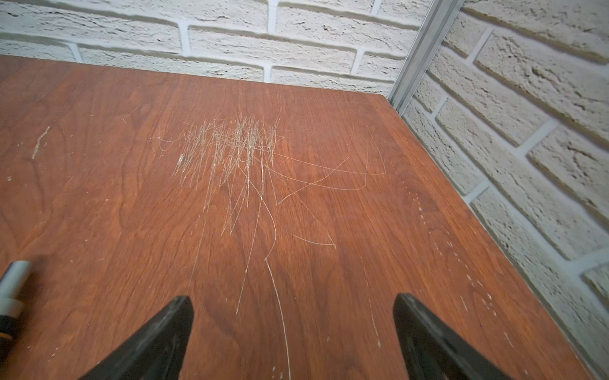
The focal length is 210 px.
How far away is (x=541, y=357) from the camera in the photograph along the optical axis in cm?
16.7

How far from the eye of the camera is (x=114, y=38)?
0.331 m

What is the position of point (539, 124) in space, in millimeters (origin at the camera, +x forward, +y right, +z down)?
(242, 276, -67)

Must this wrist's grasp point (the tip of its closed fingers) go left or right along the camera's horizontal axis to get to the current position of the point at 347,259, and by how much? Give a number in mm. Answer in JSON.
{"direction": "right", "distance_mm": 44}

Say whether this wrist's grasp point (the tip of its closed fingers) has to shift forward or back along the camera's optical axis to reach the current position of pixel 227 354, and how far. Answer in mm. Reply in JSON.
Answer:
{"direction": "forward", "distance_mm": 40}

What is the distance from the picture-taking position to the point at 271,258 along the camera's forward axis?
178 mm

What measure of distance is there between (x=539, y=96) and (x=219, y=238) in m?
0.373

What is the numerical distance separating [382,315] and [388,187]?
0.455ft

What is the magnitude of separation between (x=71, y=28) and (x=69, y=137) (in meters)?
0.212

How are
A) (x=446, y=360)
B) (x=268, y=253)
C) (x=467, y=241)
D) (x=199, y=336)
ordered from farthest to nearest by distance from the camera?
1. (x=467, y=241)
2. (x=268, y=253)
3. (x=199, y=336)
4. (x=446, y=360)

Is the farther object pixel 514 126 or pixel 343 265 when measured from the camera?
pixel 514 126

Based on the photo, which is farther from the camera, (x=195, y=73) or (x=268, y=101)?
(x=195, y=73)

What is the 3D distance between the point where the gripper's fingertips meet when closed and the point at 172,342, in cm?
4.9

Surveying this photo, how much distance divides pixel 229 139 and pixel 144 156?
92mm

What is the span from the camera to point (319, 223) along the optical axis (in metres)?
0.209

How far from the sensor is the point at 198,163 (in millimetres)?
234

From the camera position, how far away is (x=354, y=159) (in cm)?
28.3

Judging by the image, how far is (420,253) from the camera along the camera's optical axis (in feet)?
0.679

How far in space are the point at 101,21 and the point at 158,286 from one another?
38.9 cm

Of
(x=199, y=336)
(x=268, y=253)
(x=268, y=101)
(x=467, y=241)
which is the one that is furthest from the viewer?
(x=268, y=101)

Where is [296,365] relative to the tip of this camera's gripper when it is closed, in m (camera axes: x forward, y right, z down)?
(0.042, -0.001, 0.056)

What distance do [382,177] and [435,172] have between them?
77 mm

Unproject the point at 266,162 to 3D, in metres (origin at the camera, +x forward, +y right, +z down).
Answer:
(0.252, -0.036, -0.028)

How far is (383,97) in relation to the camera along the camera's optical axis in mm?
414

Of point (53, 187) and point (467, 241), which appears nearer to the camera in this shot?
point (53, 187)

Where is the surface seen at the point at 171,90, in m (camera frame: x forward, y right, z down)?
(0.316, -0.185, -0.136)

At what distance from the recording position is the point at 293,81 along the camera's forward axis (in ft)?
1.342
